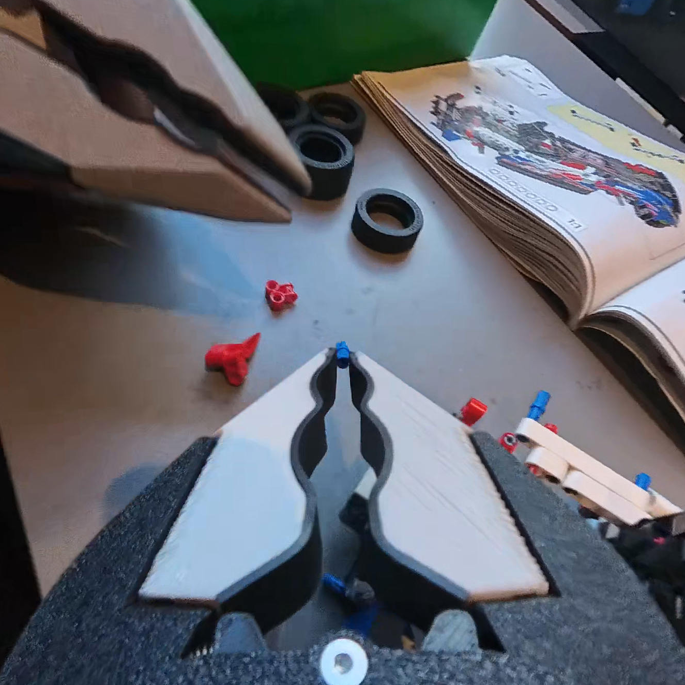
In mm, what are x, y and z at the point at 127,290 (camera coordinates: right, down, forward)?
(-107, -23, 215)

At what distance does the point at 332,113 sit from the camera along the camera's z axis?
330mm

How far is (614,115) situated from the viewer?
0.43 meters

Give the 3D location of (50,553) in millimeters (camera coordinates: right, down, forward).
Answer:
(-107, 79, 144)

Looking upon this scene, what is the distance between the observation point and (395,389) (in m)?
0.11

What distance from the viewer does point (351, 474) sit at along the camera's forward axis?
18.2 cm

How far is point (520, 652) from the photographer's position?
5.1 cm

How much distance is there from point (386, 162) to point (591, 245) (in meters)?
0.15

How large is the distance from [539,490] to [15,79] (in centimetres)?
17.4

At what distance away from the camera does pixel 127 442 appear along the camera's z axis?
0.17 meters

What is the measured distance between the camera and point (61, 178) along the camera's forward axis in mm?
132

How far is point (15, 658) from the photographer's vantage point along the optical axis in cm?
5.0

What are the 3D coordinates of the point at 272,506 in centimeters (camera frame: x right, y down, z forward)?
(-1.3, 3.1, 7.4)

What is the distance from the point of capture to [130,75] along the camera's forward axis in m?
0.15
